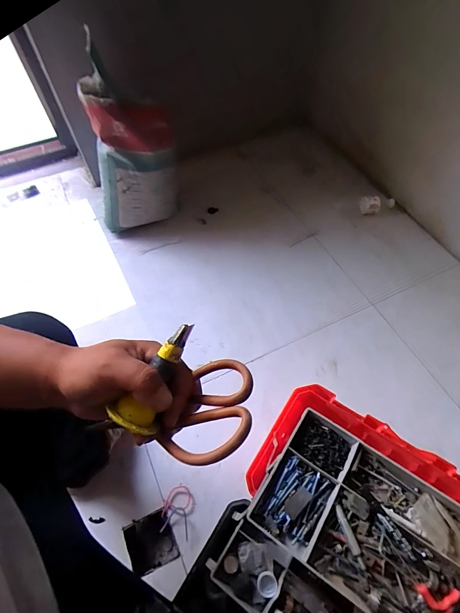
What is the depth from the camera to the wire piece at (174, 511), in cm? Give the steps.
Edges: (180, 484), (187, 540)
Physical size across the view ≈ 13.3 cm
Size in the image = √((187 - 180)² + (540 - 484)²) = 56 px
Focal length ≈ 320 px
Depth = focal length · physical size / size in the image = 320 · 13.3 / 56 = 76.0 cm
